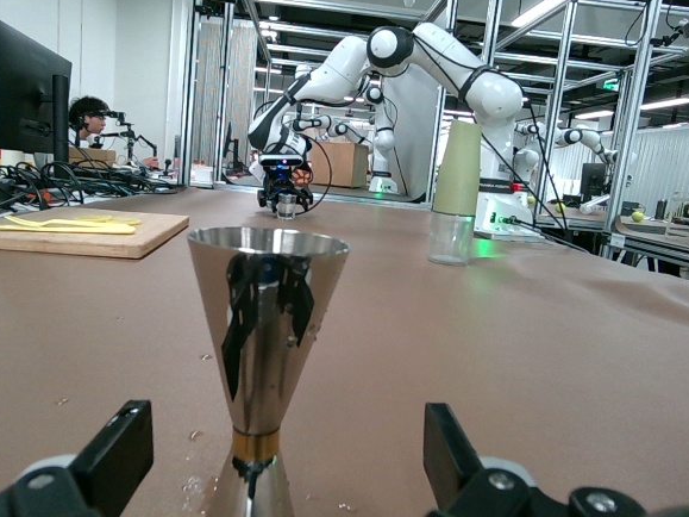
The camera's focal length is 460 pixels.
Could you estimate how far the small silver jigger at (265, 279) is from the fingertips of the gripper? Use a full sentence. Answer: The gap from the gripper tips to the small silver jigger at (265, 279) is around 0.061 m.
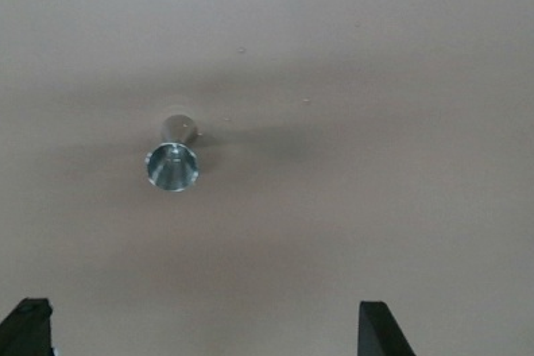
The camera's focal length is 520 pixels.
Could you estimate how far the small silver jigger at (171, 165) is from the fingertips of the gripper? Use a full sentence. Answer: The gap from the gripper tips to the small silver jigger at (171, 165) is around 0.343 m.
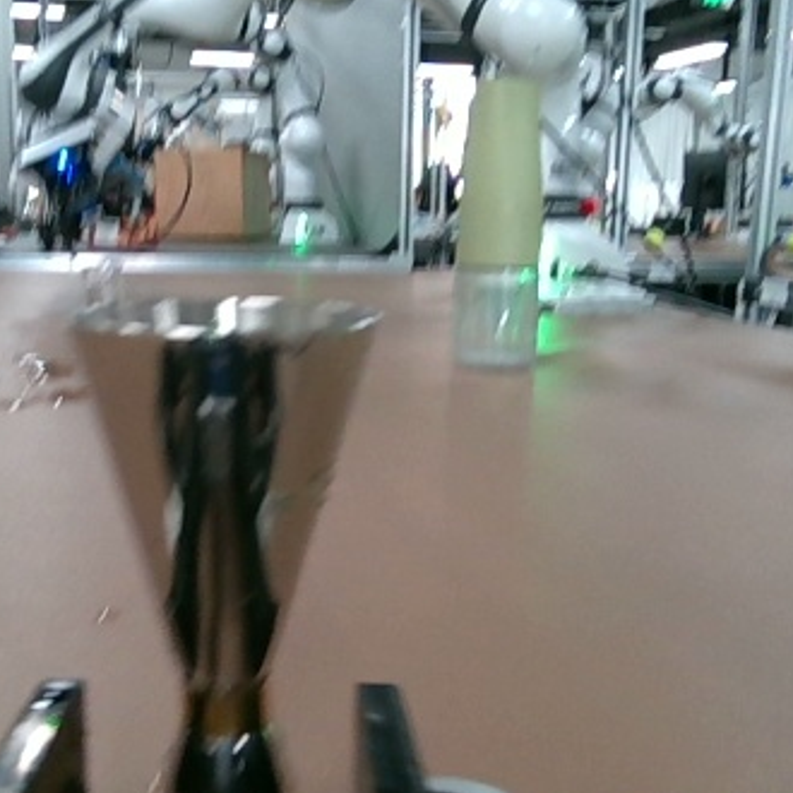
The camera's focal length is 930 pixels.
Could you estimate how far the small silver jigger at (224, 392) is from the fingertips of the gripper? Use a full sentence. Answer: The gap from the gripper tips to the small silver jigger at (224, 392) is around 0.070 m.
